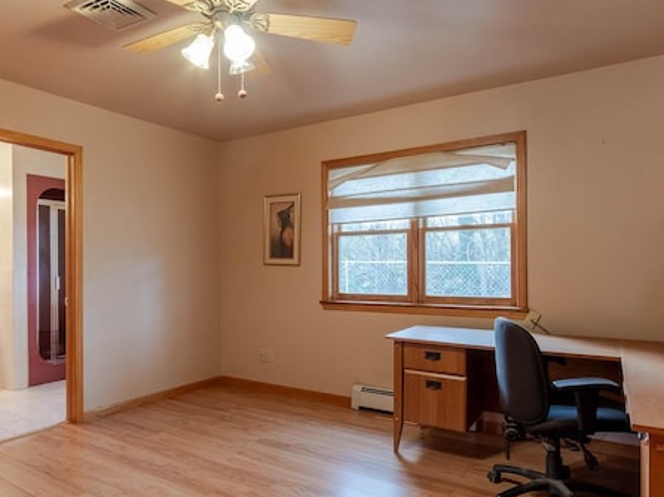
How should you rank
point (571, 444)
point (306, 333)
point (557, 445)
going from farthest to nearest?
point (306, 333)
point (571, 444)
point (557, 445)

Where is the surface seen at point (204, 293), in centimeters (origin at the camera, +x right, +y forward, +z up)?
(-128, 482, -44)

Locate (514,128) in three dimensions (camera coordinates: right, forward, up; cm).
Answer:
(128, 358, 86)

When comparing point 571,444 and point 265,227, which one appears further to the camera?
point 265,227

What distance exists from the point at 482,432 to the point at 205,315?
2.67 m

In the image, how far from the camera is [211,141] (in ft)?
16.1

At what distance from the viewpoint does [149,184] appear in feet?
13.8

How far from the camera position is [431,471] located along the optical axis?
3.00m

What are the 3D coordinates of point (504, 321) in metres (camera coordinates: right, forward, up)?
(0.84, 2.55, -0.35)

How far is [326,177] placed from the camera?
4367mm

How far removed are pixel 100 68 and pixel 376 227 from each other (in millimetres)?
2410

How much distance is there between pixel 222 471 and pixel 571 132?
10.1ft

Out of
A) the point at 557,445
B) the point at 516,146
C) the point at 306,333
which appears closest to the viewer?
the point at 557,445

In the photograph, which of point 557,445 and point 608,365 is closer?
point 557,445

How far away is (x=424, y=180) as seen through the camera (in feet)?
12.9

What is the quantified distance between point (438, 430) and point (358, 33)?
2.74 meters

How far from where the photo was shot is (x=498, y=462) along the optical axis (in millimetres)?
3172

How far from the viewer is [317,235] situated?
4425 millimetres

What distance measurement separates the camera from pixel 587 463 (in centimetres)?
295

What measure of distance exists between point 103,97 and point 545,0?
2.96 meters

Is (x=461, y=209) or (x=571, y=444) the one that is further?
(x=461, y=209)

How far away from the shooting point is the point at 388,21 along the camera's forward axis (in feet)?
8.24

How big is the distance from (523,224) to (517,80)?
1.00 metres
